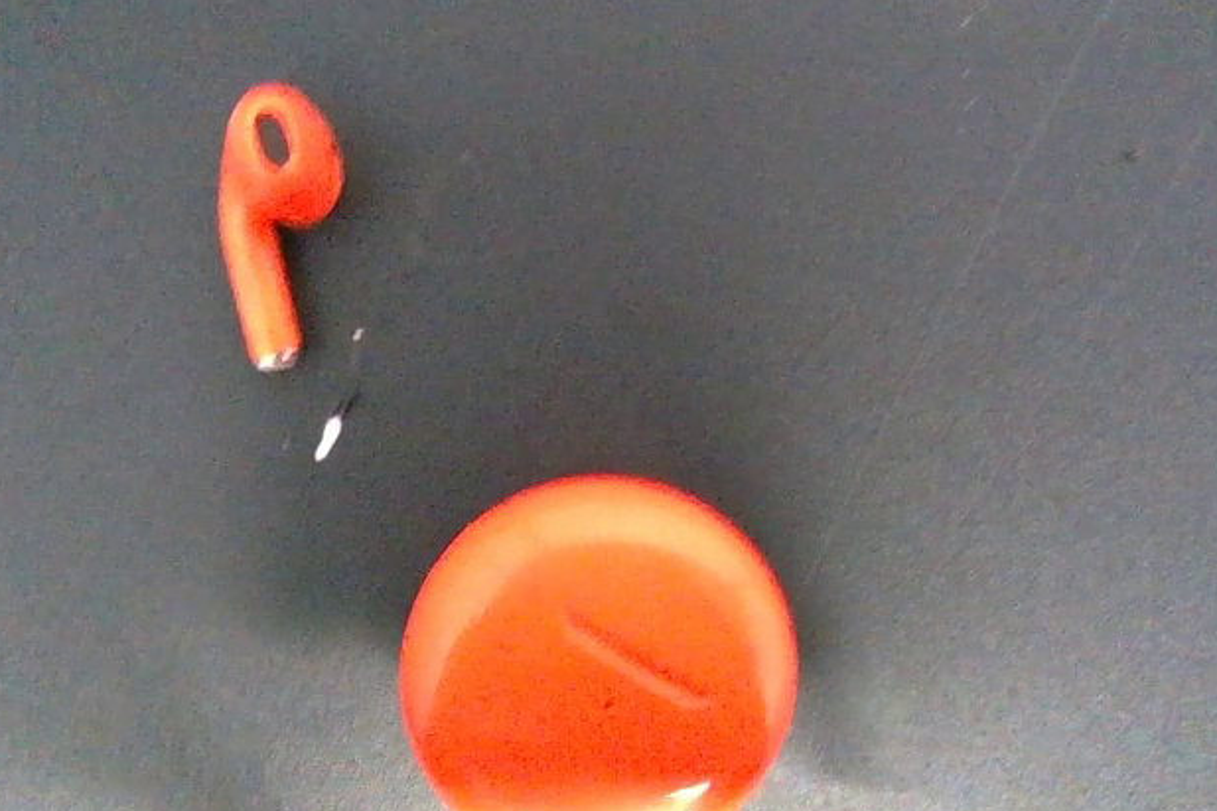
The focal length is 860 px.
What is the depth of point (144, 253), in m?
0.110
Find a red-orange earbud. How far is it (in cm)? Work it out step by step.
Location: (275, 192)
Endpoints: (254, 365), (293, 89)
Span in the image = sqrt((293 - 254)^2 + (365 - 89)^2) = 279 px
True span ≈ 3.3 cm
Depth = focal length * true span / span in the image = 860 * 3.3 / 279 = 10.2 cm
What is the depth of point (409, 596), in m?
0.118
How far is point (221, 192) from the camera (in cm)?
10.5
